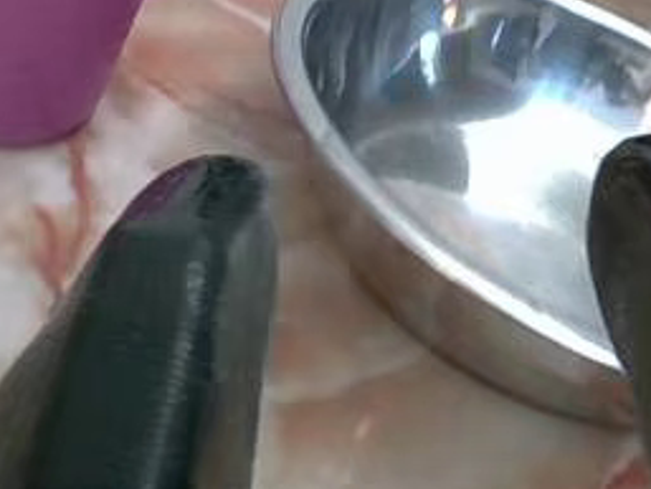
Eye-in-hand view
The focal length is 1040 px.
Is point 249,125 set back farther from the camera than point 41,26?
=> yes
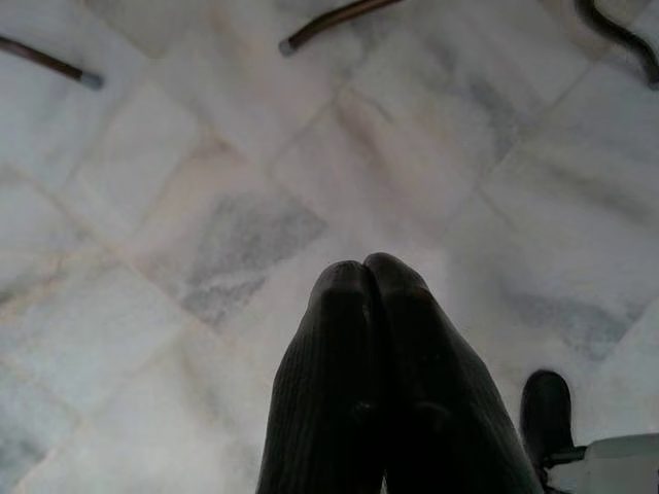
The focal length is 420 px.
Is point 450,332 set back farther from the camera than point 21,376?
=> no
